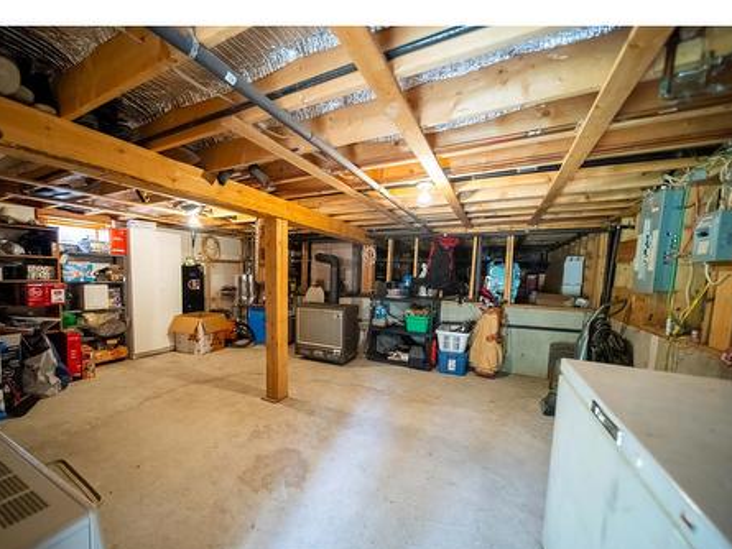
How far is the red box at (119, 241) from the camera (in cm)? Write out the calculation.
Endpoints: (118, 227), (118, 255)
Actual size: about 41.1 cm
Size in pixels = 255 - 227 = 28 px
Focal length: about 300 px
Distance = focal length * actual size / size in pixels = 300 * 41.1 / 28 = 440.4 cm
